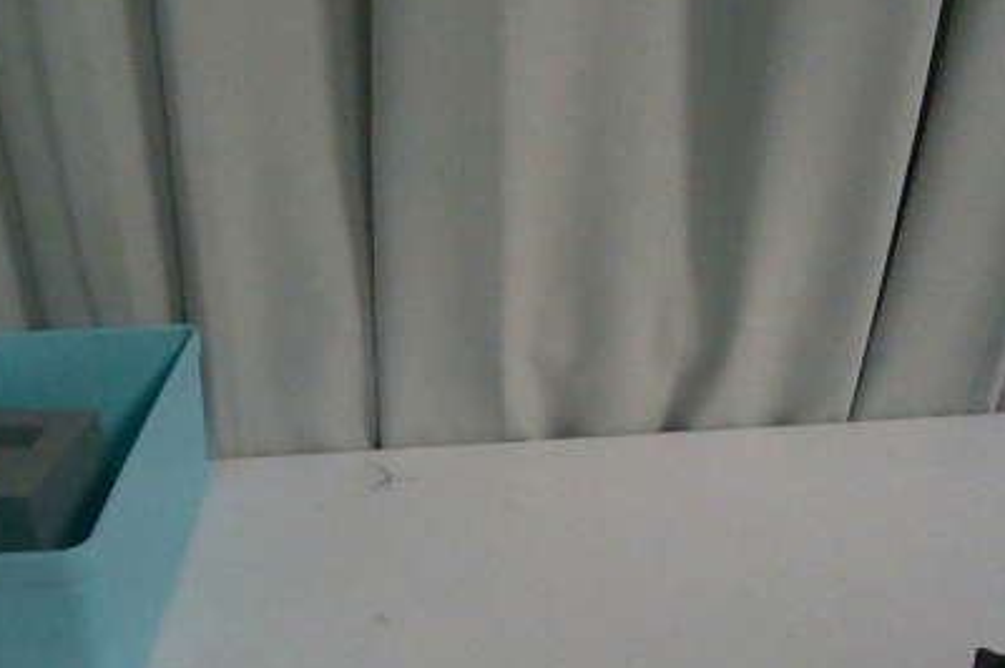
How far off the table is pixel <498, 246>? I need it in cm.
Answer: Pixel <498, 246> is 14.6 centimeters above the table.
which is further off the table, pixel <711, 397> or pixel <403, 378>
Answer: Of pixel <711, 397> and pixel <403, 378>, pixel <403, 378> is higher.
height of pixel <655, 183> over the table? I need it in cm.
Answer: Measured up from the table, pixel <655, 183> is at 17.6 centimeters.
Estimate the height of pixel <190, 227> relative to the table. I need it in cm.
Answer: Measured up from the table, pixel <190, 227> is at 16.7 centimeters.
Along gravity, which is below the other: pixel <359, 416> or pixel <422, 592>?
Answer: The one that's lower is pixel <422, 592>.
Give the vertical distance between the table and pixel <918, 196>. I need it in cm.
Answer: Relative to the table, the height of pixel <918, 196> is 16.4 centimeters.
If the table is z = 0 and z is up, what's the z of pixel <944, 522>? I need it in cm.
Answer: Relative to the table, the height of pixel <944, 522> is 0.0 centimeters.
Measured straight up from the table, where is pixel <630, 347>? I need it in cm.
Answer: Pixel <630, 347> is 7.1 centimeters above the table.
